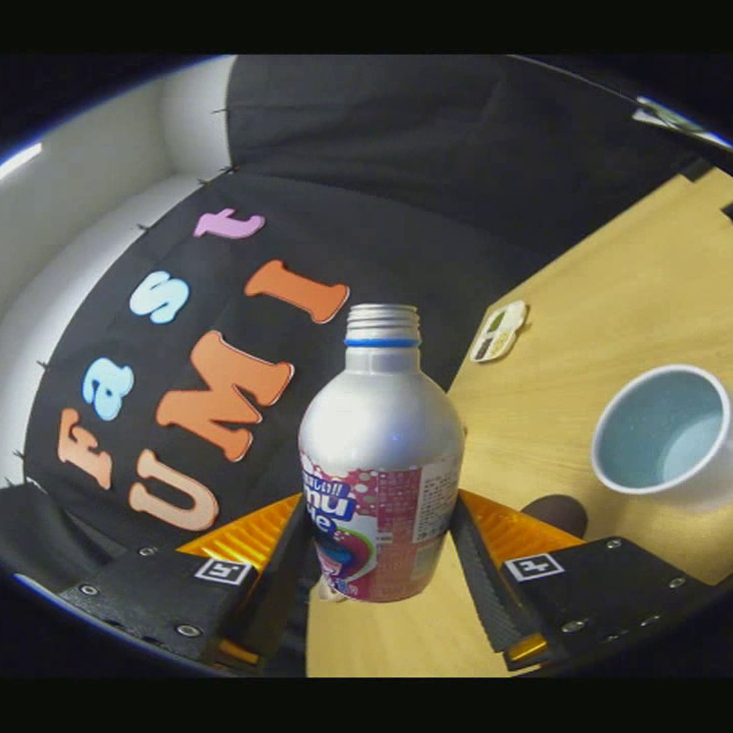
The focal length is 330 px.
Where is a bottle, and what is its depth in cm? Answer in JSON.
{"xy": [381, 459], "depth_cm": 10.0}
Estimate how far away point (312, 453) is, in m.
0.110
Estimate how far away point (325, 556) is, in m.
0.121
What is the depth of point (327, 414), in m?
0.109
